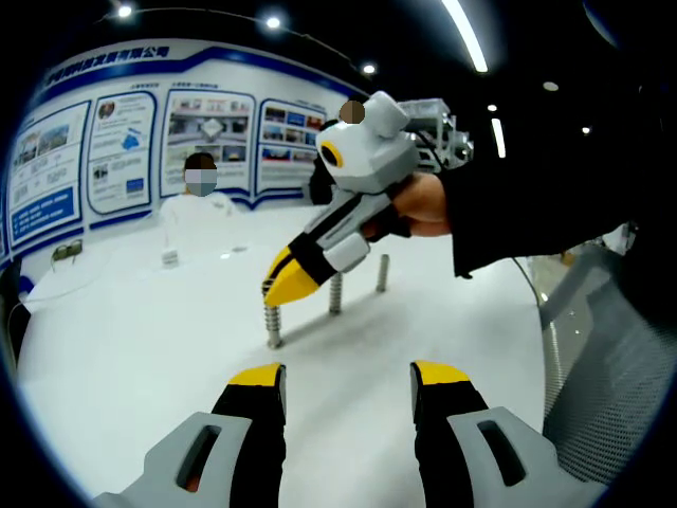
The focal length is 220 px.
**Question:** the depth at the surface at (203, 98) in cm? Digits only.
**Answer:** 137

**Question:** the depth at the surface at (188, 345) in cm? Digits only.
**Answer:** 18

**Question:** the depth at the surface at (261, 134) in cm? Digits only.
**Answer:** 199

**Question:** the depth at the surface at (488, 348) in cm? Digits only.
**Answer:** 21

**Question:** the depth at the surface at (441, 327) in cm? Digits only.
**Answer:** 25

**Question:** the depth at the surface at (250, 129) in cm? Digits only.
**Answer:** 187

